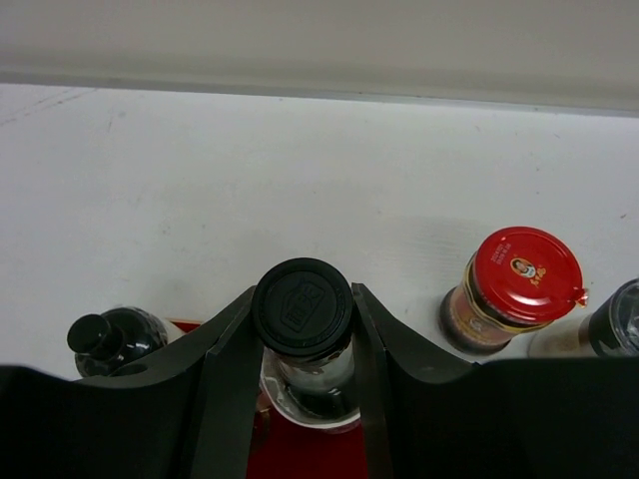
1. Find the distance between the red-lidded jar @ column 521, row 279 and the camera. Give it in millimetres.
The camera is 245 mm from the red-lidded jar @ column 521, row 279.
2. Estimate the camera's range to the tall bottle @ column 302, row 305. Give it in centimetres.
12.2 cm, roughly.
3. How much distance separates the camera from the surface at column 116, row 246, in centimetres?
Maybe 43.0 cm.
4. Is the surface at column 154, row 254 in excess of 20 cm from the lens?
Yes.
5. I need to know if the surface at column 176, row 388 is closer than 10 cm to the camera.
Yes.
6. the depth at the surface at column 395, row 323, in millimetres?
Approximately 101 mm.
